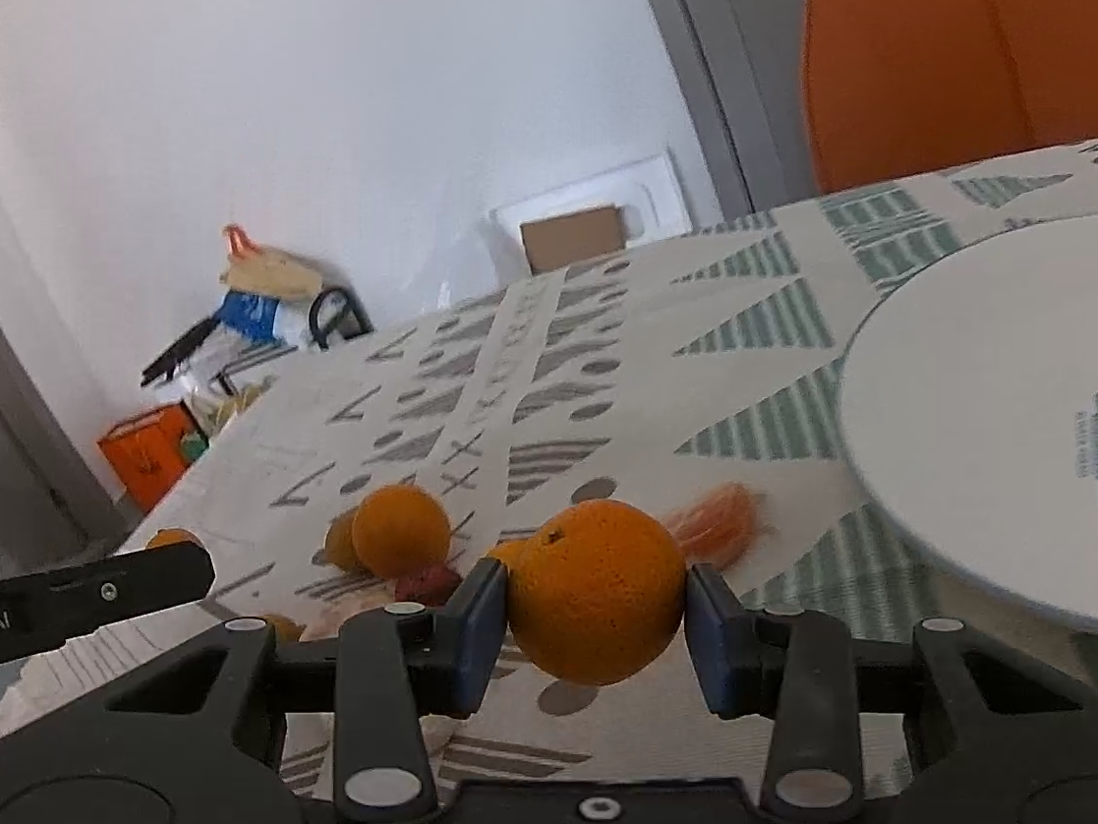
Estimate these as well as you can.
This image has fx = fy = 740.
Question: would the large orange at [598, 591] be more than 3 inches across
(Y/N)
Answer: N.

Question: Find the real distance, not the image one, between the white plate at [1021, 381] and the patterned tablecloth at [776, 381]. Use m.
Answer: 0.10 metres.

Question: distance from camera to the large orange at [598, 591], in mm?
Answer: 117 millimetres.

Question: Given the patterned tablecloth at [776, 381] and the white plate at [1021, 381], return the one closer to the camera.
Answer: The white plate.

